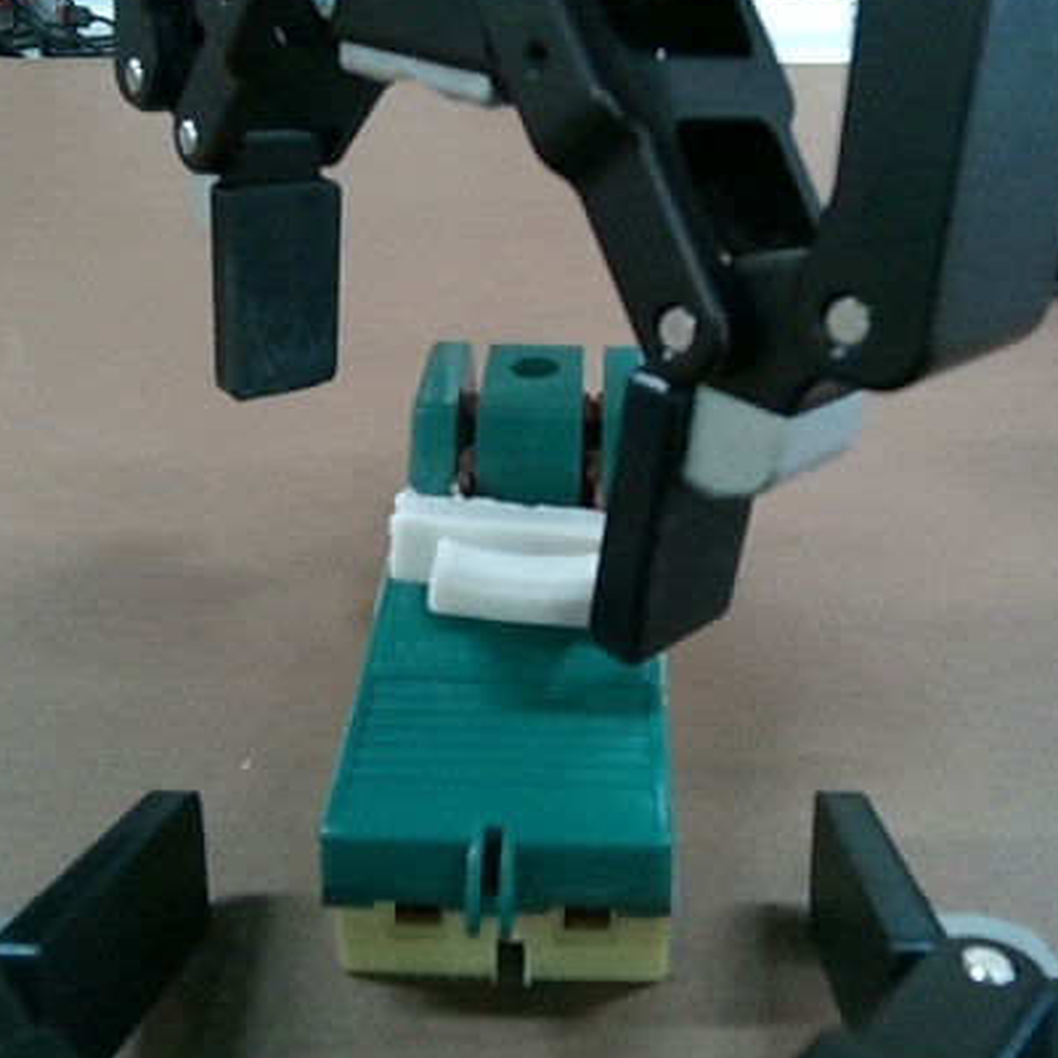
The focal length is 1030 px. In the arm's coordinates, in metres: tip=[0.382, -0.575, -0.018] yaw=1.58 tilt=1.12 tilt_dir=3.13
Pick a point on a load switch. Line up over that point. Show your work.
Load switch: at (505, 772)
Going straight down, the gripper lands at: (508, 850)
Error right in the picture: about 0.001 m
Error up in the picture: about -0.019 m (measured in the arm's xy plane; from this camera angle, the point appears above the landing spot)
Picture right, in the arm's axes = (cos(yaw), sin(yaw)) = (cos(1.58), sin(1.58)) = (-0.009, 1.000)
Picture up, in the arm's axes = (-sin(yaw), cos(yaw)) = (-1.000, -0.009)
Move = error right * picture right + error up * picture up = 0.001 * (-0.009, 1.000) + (-0.019) * (-1.000, -0.009) = (0.019, 0.001) m
Goal = tip + move = (0.382, -0.575) + (0.019, 0.001) = (0.401, -0.574) m
Length of the move = sqrt(0.019^2 + 0.001^2) = 0.019 m
Lined up to begin with (within 0.02 m)? 0.019 < 0.02, so yes
